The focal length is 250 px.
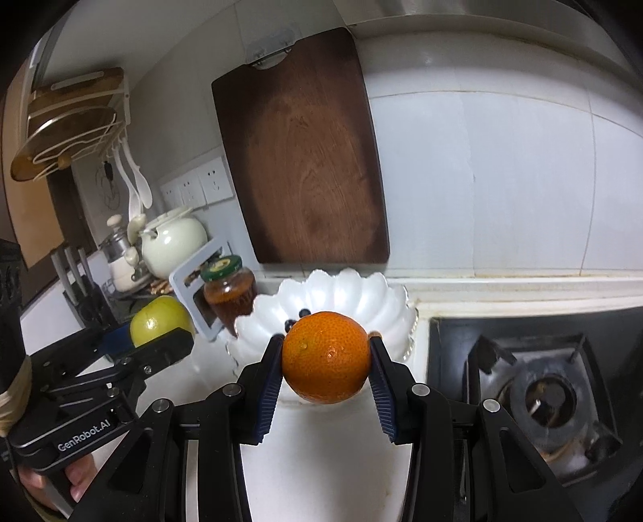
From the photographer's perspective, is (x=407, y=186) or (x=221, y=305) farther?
(x=221, y=305)

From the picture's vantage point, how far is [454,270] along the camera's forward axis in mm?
398

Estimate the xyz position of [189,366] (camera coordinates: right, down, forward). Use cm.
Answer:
(-26.5, 17.8, 41.1)

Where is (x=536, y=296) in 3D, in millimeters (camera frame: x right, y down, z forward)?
(397, 39, 339)

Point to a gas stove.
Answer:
(538,398)

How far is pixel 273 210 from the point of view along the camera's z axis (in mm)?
424

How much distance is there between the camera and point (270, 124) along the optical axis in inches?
13.27

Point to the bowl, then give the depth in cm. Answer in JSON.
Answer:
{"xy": [373, 297], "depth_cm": 42.6}

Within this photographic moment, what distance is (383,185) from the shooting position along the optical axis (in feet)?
1.151

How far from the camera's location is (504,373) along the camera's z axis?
250 millimetres

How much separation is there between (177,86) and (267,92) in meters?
0.272

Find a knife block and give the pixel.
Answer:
(80, 288)

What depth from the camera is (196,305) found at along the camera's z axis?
423 millimetres

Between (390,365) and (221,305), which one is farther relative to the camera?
(221,305)

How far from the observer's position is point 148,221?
2.021 ft

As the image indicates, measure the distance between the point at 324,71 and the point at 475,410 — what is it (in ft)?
1.302

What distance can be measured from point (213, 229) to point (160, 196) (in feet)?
0.691

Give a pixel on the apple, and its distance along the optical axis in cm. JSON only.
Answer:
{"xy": [160, 321], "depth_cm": 12.7}

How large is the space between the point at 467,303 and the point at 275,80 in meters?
0.500

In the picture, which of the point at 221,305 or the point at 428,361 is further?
the point at 221,305

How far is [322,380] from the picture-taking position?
9.7 cm
